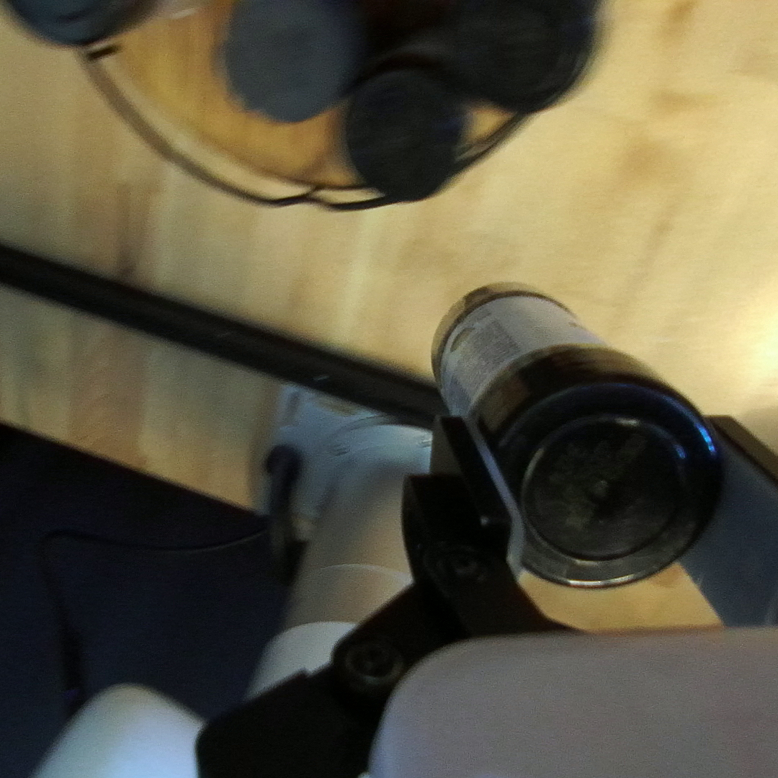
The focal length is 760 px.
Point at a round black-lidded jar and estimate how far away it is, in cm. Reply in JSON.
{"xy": [599, 439], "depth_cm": 13.7}
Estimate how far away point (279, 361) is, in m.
0.454
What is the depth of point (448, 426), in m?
0.160
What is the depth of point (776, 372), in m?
0.389
